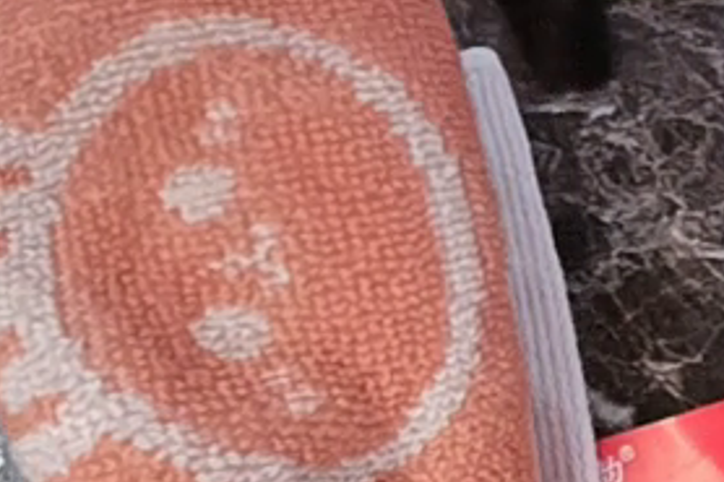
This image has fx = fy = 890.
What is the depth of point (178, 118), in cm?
8.8
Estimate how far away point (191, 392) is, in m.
0.079
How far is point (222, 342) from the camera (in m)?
0.083
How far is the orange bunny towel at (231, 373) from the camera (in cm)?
8.9
